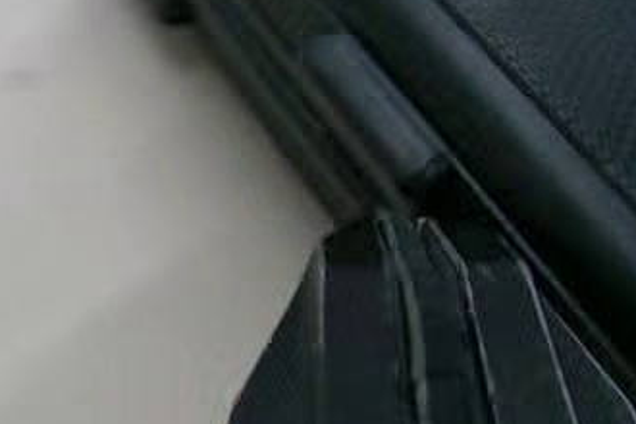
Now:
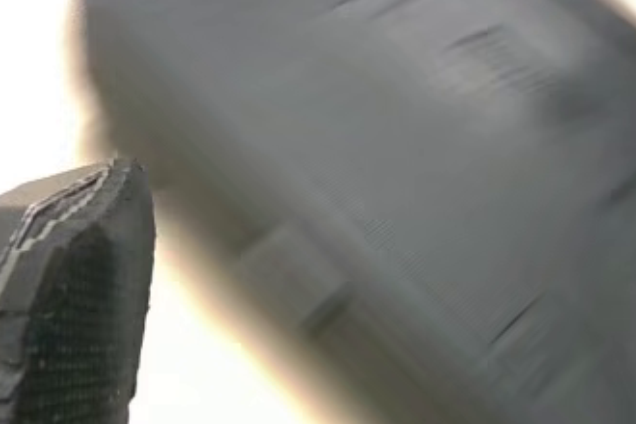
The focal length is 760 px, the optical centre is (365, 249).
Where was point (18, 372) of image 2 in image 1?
on the gripper
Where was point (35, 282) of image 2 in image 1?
on the gripper
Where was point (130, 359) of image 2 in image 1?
on the gripper
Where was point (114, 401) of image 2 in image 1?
on the gripper
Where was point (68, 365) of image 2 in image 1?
on the gripper
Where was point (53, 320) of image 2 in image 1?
on the gripper
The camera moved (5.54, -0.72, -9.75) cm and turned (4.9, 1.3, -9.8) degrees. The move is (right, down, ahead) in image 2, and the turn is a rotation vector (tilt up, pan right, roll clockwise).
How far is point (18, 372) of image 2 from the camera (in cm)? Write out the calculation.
Match in image 1: it moves with the camera, so can't triangulate
Estimated depth ≈ 5.8 cm
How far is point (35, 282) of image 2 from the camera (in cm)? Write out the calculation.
Match in image 1: it moves with the camera, so can't triangulate
Estimated depth ≈ 6.2 cm
